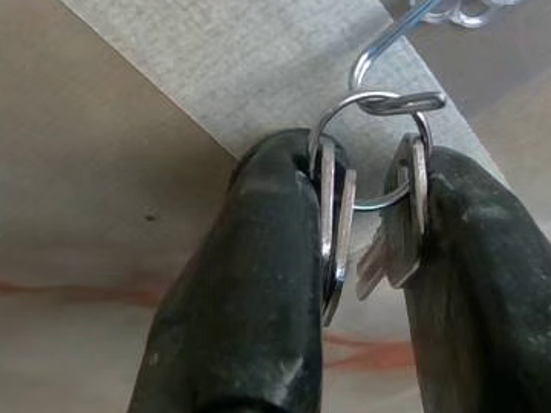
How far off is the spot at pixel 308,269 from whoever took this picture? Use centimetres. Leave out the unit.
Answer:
7.5
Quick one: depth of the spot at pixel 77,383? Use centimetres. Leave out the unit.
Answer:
13.8
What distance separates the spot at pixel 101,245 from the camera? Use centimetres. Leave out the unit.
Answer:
11.2
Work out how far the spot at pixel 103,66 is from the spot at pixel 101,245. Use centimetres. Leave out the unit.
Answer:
3.6
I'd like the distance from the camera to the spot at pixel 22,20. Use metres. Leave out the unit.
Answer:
0.082
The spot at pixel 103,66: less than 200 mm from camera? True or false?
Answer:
True.
